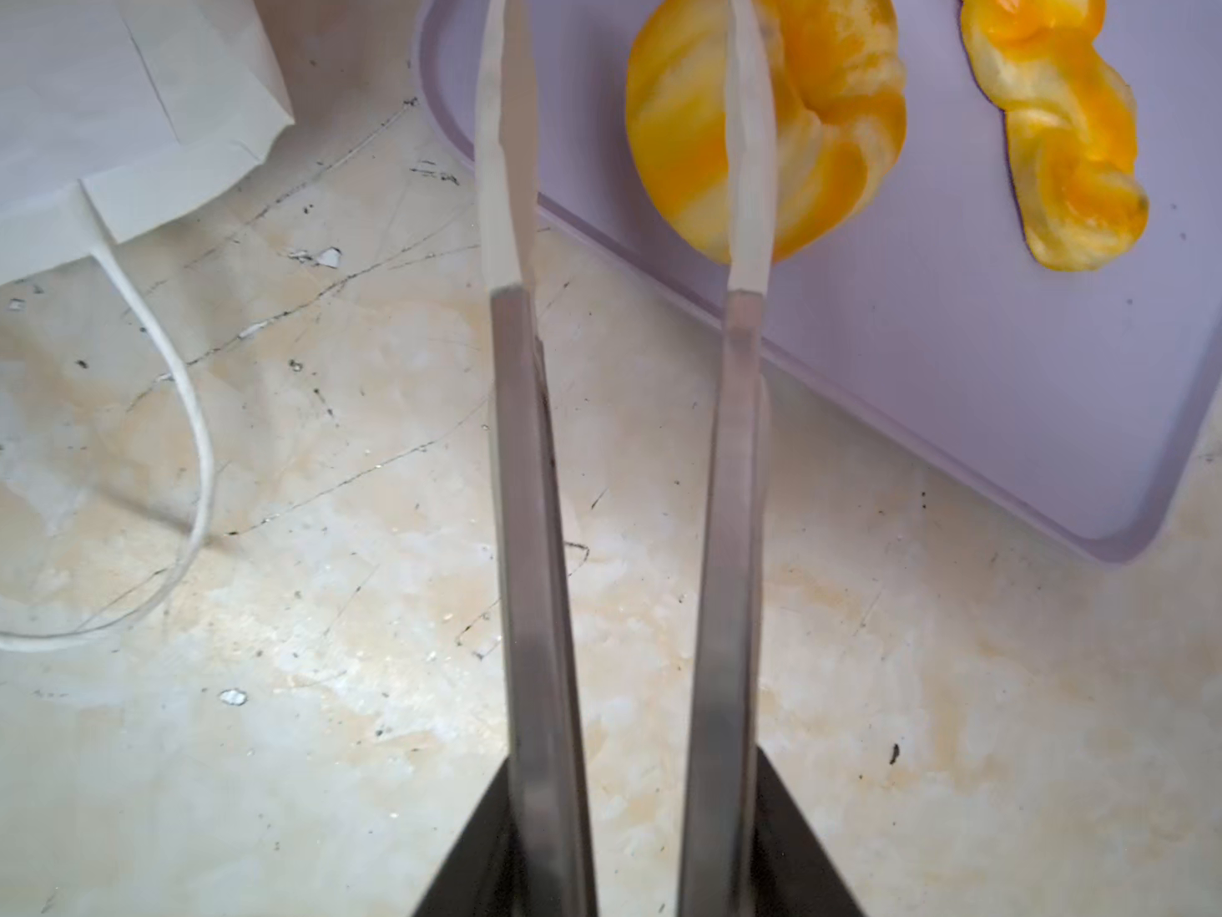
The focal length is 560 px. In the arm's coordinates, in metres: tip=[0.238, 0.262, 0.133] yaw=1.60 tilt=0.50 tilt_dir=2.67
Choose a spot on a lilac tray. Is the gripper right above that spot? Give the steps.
Lilac tray: pixel (1028, 369)
Spot straight below the gripper: (619, 789)
Gap right in the image ≈ 0.225 m
Gap up in the image ≈ 0.085 m
Image right, in the arm's axes = (cos(yaw), sin(yaw)) = (cos(1.60), sin(1.60)) = (-0.029, 1.000)
Image up, in the arm's axes = (-sin(yaw), cos(yaw)) = (-1.000, -0.029)
Move = gap right * image right + gap up * image up = 0.225 * (-0.029, 1.000) + 0.085 * (-1.000, -0.029) = (-0.092, 0.223) m
Goal = tip + move = (0.238, 0.262) + (-0.092, 0.223) = (0.146, 0.485) m
Length of the move = sqrt((-0.092)^2 + 0.223^2) = 0.241 m
Lined up (within 0.02 m)? 0.241 >= 0.02, so no
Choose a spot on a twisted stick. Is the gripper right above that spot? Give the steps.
Twisted stick: pixel (1062, 125)
Spot straight below the gripper: (619, 789)
Gap right in the image ≈ 0.210 m
Gap up in the image ≈ 0.175 m
Image right, in the arm's axes = (cos(yaw), sin(yaw)) = (cos(1.60), sin(1.60)) = (-0.029, 1.000)
Image up, in the arm's axes = (-sin(yaw), cos(yaw)) = (-1.000, -0.029)
Move = gap right * image right + gap up * image up = 0.210 * (-0.029, 1.000) + 0.175 * (-1.000, -0.029) = (-0.181, 0.205) m
Goal = tip + move = (0.238, 0.262) + (-0.181, 0.205) = (0.057, 0.467) m
Length of the move = sqrt((-0.181)^2 + 0.205^2) = 0.273 m
Lined up (within 0.02 m)? 0.273 >= 0.02, so no
